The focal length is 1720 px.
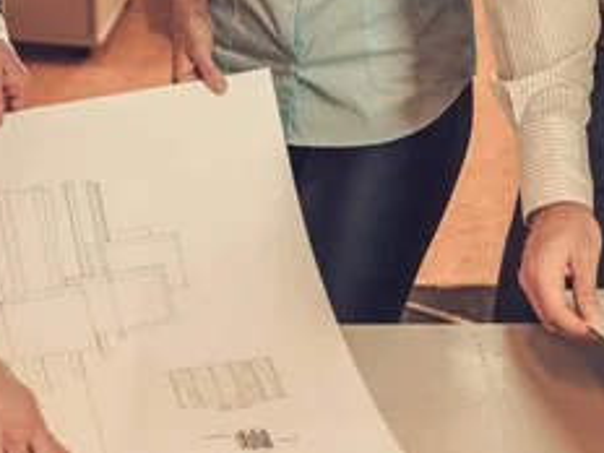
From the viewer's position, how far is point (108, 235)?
1382 millimetres

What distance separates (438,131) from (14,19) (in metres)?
2.23

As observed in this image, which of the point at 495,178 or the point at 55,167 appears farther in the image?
the point at 495,178

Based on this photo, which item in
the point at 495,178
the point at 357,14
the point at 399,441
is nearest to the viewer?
the point at 399,441

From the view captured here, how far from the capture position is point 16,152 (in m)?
1.40

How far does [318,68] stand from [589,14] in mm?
288

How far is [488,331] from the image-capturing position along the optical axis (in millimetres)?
1385

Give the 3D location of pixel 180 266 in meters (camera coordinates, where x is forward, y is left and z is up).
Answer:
(1.38, 0.10, -0.03)

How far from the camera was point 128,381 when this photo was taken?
129cm

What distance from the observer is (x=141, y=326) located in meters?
1.33

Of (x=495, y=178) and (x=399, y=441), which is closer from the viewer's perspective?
(x=399, y=441)

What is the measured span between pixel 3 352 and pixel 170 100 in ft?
0.89

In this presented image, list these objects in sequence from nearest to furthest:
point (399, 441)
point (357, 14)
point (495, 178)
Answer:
point (399, 441)
point (357, 14)
point (495, 178)

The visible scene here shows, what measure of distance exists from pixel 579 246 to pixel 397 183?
1.13 feet

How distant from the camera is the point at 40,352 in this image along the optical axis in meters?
1.31

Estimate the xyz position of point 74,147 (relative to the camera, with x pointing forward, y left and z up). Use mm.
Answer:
(1413, 188, 65)

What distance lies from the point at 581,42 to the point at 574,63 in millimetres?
19

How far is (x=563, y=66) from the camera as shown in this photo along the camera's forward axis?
4.27 ft

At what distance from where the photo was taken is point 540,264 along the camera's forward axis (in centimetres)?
124

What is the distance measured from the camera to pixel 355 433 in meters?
1.24

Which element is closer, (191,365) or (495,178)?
(191,365)

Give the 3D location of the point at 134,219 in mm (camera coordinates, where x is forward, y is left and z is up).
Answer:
(1391, 136, 5)

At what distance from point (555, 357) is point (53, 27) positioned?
2.47 meters
